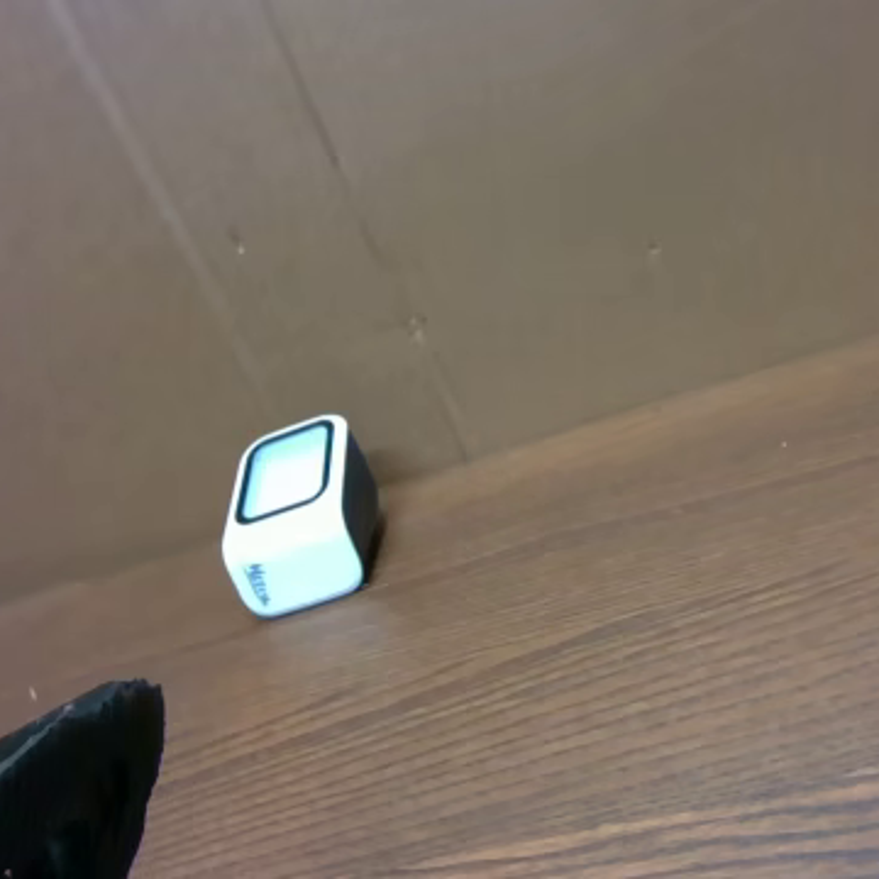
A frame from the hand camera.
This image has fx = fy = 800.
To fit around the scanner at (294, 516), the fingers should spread 0.115 meters.
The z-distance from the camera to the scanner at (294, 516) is 0.526 meters.
